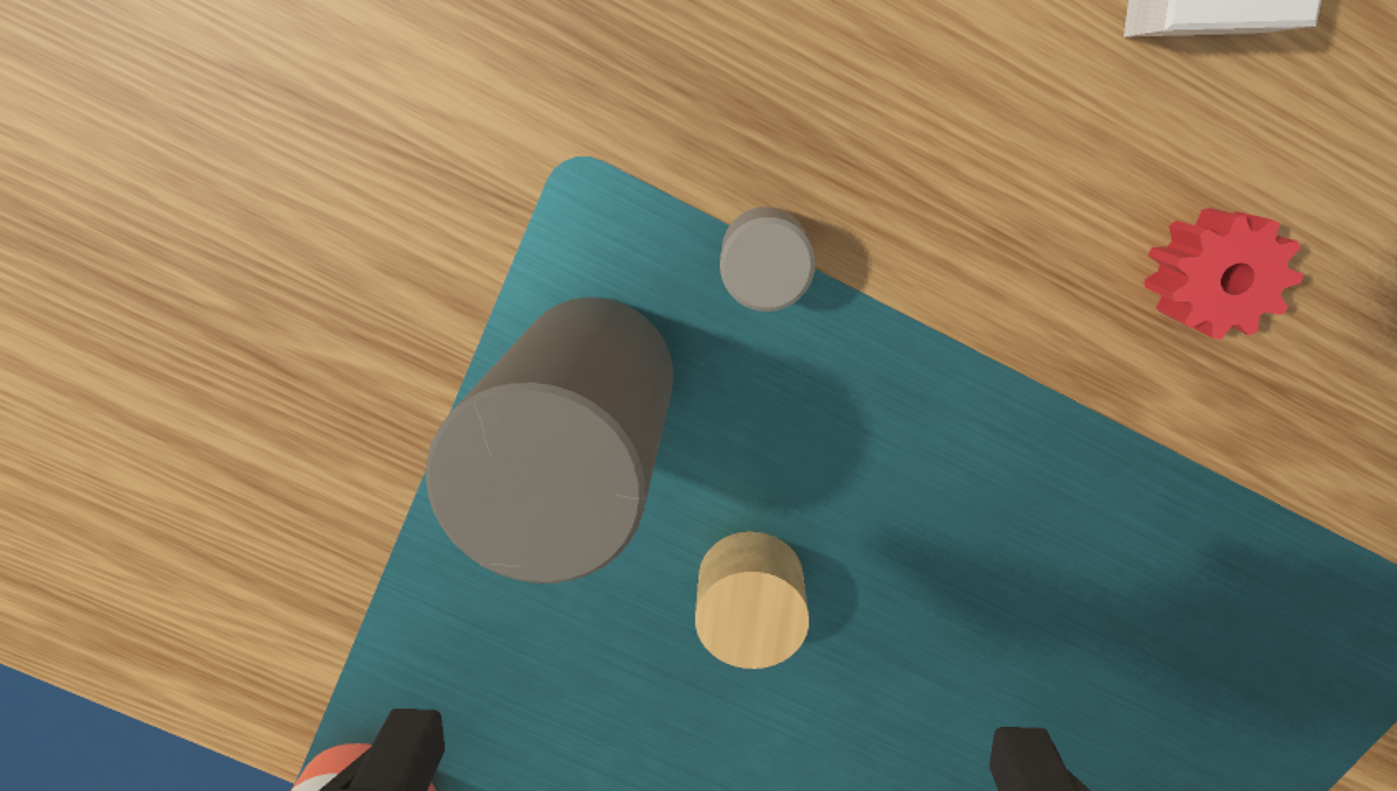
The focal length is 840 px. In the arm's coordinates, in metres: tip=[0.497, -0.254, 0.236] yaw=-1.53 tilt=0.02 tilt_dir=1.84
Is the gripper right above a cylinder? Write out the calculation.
Cylinder: at (752, 600)
Where the gripper would land: (727, 434)
Gap right in the image ≈ 0.009 m
Gap up in the image ≈ -0.045 m
Image right, in the arm's axes = (cos(yaw), sin(yaw)) = (cos(-1.53), sin(-1.53)) = (0.041, -0.999)
Image up, in the arm's axes = (-sin(yaw), cos(yaw)) = (0.999, 0.041)
Move = gap right × image right + gap up × image up = 0.009 × (0.041, -0.999) + (-0.045) × (0.999, 0.041) = (-0.045, -0.011) m
Target = tip + move = (0.497, -0.254) + (-0.045, -0.011) = (0.452, -0.265) m
Length of the move = √((-0.045)² + (-0.011)²) = 0.046 m
Lined up (within 0.02 m)? 0.046 ≥ 0.02, so no
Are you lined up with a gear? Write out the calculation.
Gear: at (1205, 264)
Where the gripper would land: (727, 434)
Gap right in the image ≈ 0.129 m
Gap up in the image ≈ 0.061 m
Image right, in the arm's axes = (cos(yaw), sin(yaw)) = (cos(-1.53), sin(-1.53)) = (0.041, -0.999)
Image up, in the arm's axes = (-sin(yaw), cos(yaw)) = (0.999, 0.041)
Move = gap right × image right + gap up × image up = 0.129 × (0.041, -0.999) + 0.061 × (0.999, 0.041) = (0.066, -0.126) m
Target = tip + move = (0.497, -0.254) + (0.066, -0.126) = (0.563, -0.380) m
Length of the move = √(0.066² + (-0.126)²) = 0.142 m
Lined up (within 0.02 m)? 0.142 ≥ 0.02, so no
